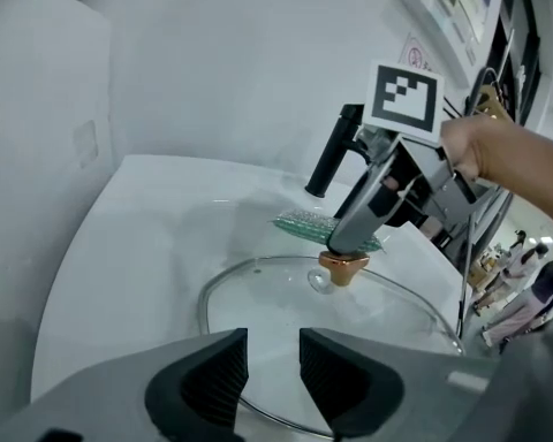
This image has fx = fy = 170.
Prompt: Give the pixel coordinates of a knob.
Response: <345, 265>

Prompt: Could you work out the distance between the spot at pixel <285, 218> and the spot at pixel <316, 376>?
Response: 0.153 m

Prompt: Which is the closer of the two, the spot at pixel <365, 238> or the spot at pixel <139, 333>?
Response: the spot at pixel <139, 333>

